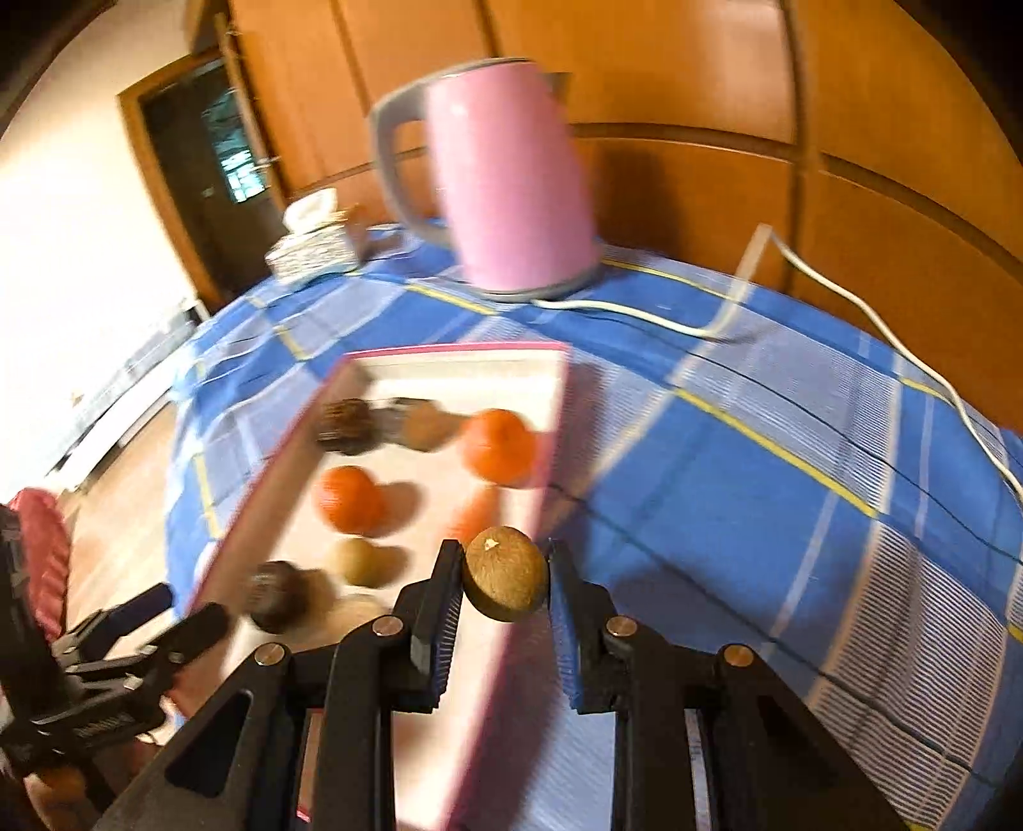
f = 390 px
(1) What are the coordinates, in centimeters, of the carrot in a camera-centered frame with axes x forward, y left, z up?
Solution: (19.9, 1.1, -3.4)
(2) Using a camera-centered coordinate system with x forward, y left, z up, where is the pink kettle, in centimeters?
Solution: (28.1, -0.6, 22.2)
